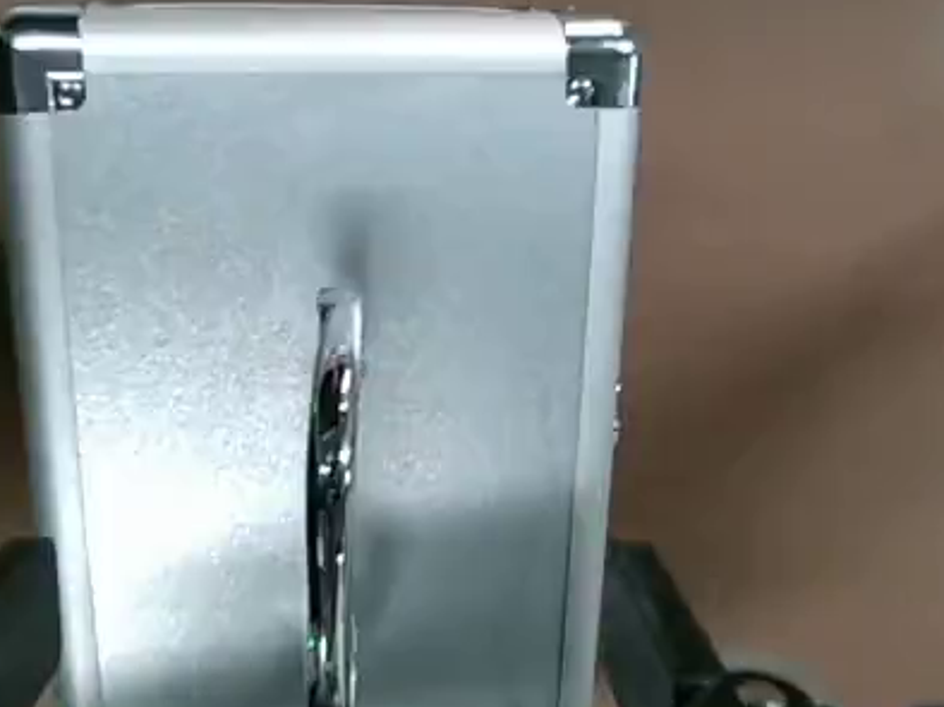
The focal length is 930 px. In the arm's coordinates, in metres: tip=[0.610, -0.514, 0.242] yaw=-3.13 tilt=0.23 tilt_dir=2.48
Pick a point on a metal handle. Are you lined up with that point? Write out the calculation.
Metal handle: pixel (339, 360)
Going straight down, the gripper lands at: (304, 387)
Offset right in the picture ~ 0.009 m
Offset up in the picture ~ 0.006 m
Picture right, in the arm's axes = (cos(yaw), sin(yaw)) = (cos(-3.13), sin(-3.13)) = (-1.000, -0.012)
Picture up, in the arm's axes = (-sin(yaw), cos(yaw)) = (0.012, -1.000)
Move = offset right * picture right + offset up * picture up = 0.009 * (-1.000, -0.012) + 0.006 * (0.012, -1.000) = (-0.009, -0.006) m
Target = tip + move = (0.610, -0.514) + (-0.009, -0.006) = (0.601, -0.520) m
Distance to move = sqrt((-0.009)**2 + (-0.006)**2) = 0.011 m
Lined up (within 0.02 m)? 0.011 < 0.02, so yes
